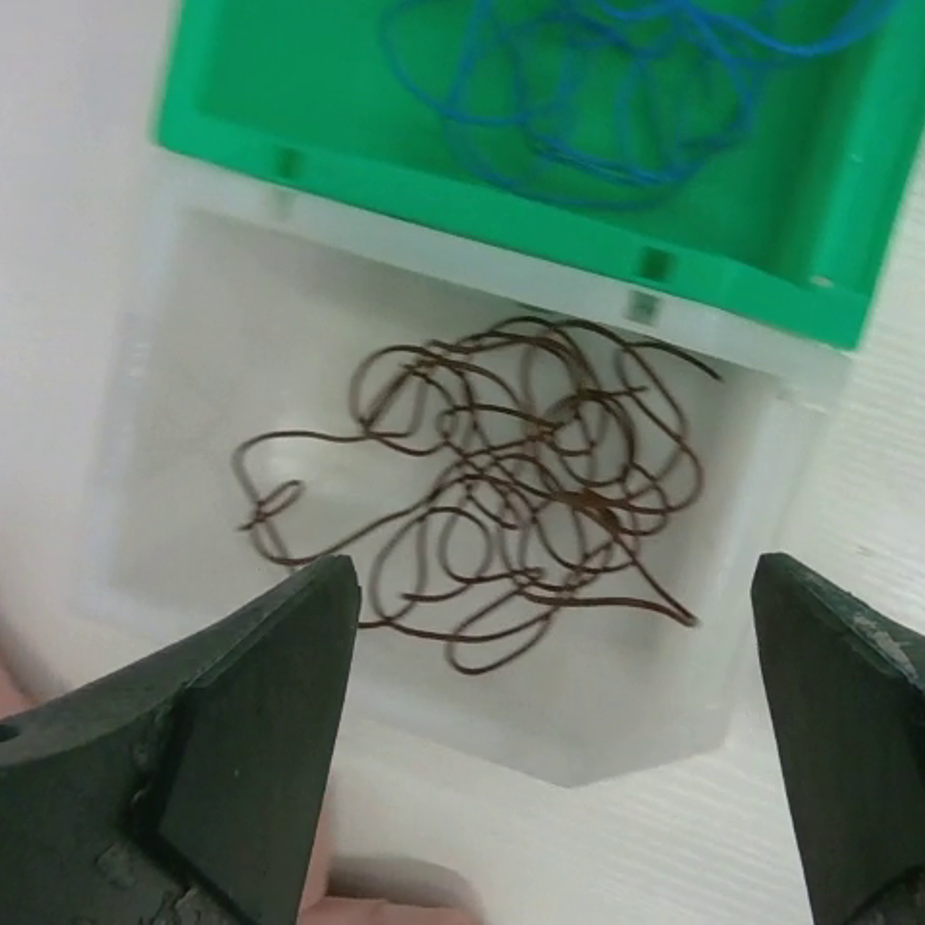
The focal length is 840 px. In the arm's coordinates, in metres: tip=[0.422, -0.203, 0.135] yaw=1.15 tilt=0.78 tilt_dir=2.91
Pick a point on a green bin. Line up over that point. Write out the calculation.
Green bin: pixel (881, 193)
Where the gripper would land: (627, 480)
Error right in the picture ~ 0.069 m
Error up in the picture ~ 0.079 m
Picture right, in the arm's axes = (cos(yaw), sin(yaw)) = (cos(1.15), sin(1.15)) = (0.408, 0.913)
Picture up, in the arm's axes = (-sin(yaw), cos(yaw)) = (-0.913, 0.408)
Move = error right * picture right + error up * picture up = 0.069 * (0.408, 0.913) + 0.079 * (-0.913, 0.408) = (-0.044, 0.095) m
New position = tip + move = (0.422, -0.203) + (-0.044, 0.095) = (0.378, -0.108) m
Distance to move = sqrt((-0.044)**2 + 0.095**2) = 0.105 m
Lined up already (within 0.02 m)? 0.105 >= 0.02, so no
